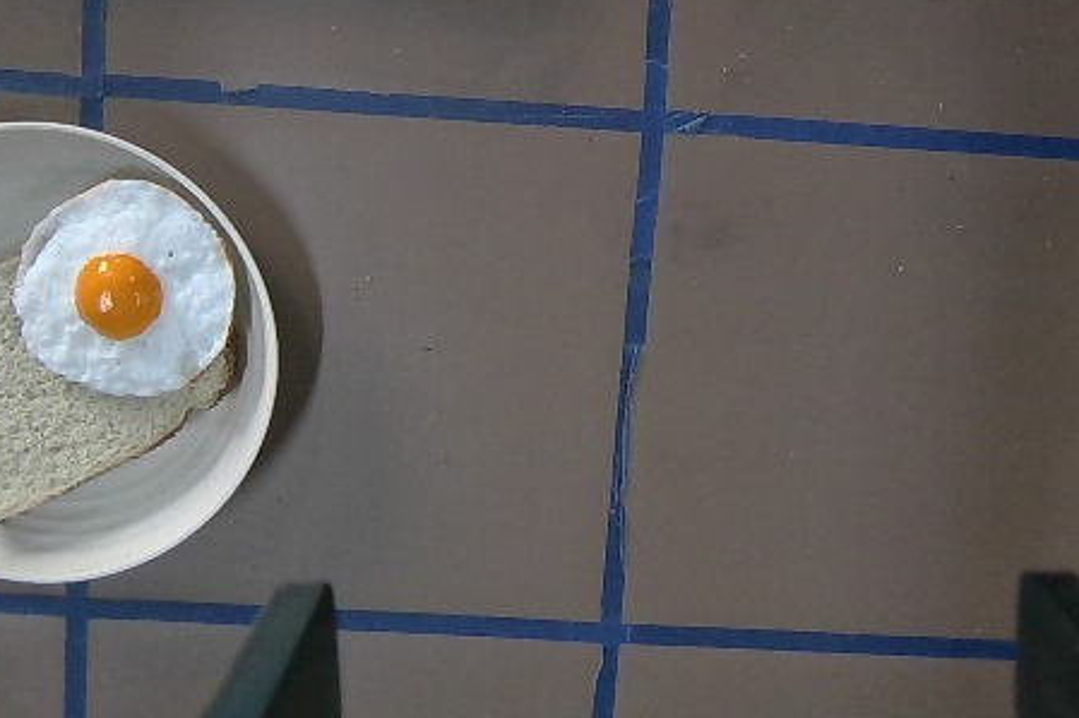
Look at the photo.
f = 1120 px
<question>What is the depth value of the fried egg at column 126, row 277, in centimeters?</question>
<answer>45.2 cm</answer>
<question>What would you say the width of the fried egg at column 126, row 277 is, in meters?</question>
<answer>0.087 m</answer>
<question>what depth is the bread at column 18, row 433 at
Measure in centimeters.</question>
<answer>46.8 cm</answer>
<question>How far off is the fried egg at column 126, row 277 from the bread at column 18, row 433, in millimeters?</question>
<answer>86 mm</answer>
